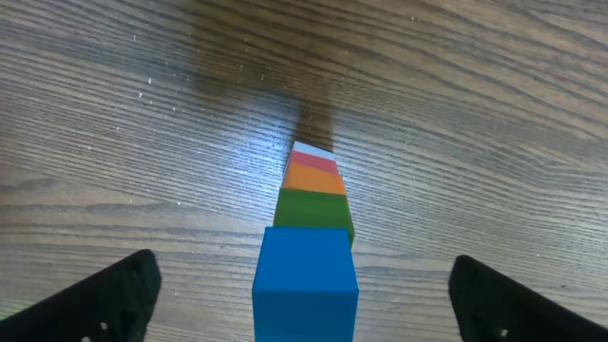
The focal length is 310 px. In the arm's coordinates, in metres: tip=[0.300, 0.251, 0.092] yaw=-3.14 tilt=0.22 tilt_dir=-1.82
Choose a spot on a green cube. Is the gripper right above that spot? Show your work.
Green cube: at (312, 206)
Going straight down, the gripper lands at: (305, 266)
Offset right in the picture ≈ 0.002 m
Offset up in the picture ≈ 0.009 m
Picture right, in the arm's axes = (cos(yaw), sin(yaw)) = (cos(-3.14), sin(-3.14)) = (-1.000, -0.002)
Picture up, in the arm's axes = (-sin(yaw), cos(yaw)) = (0.002, -1.000)
Move = offset right × picture right + offset up × picture up = 0.002 × (-1.000, -0.002) + 0.009 × (0.002, -1.000) = (-0.002, -0.009) m
Goal = tip + move = (0.300, 0.251) + (-0.002, -0.009) = (0.298, 0.242) m
Distance to move = √((-0.002)² + (-0.009)²) = 0.009 m
Lined up (within 0.02 m)? 0.009 < 0.02, so yes
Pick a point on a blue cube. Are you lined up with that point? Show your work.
Blue cube: at (304, 275)
Going straight down, the gripper lands at: (305, 266)
Offset right in the picture ≈ -0.001 m
Offset up in the picture ≈ 0.003 m
Picture right, in the arm's axes = (cos(yaw), sin(yaw)) = (cos(-3.14), sin(-3.14)) = (-1.000, -0.002)
Picture up, in the arm's axes = (-sin(yaw), cos(yaw)) = (0.002, -1.000)
Move = offset right × picture right + offset up × picture up = -0.001 × (-1.000, -0.002) + 0.003 × (0.002, -1.000) = (0.001, -0.003) m
Goal = tip + move = (0.300, 0.251) + (0.001, -0.003) = (0.301, 0.248) m
Distance to move = √(0.001² + (-0.003)²) = 0.003 m
Lined up (within 0.02 m)? 0.003 < 0.02, so yes
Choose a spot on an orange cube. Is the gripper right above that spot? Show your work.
Orange cube: at (312, 178)
Going straight down, the gripper lands at: (305, 266)
Offset right in the picture ≈ 0.002 m
Offset up in the picture ≈ 0.013 m
Picture right, in the arm's axes = (cos(yaw), sin(yaw)) = (cos(-3.14), sin(-3.14)) = (-1.000, -0.002)
Picture up, in the arm's axes = (-sin(yaw), cos(yaw)) = (0.002, -1.000)
Move = offset right × picture right + offset up × picture up = 0.002 × (-1.000, -0.002) + 0.013 × (0.002, -1.000) = (-0.002, -0.013) m
Goal = tip + move = (0.300, 0.251) + (-0.002, -0.013) = (0.298, 0.238) m
Distance to move = √((-0.002)² + (-0.013)²) = 0.013 m
Lined up (within 0.02 m)? 0.013 < 0.02, so yes
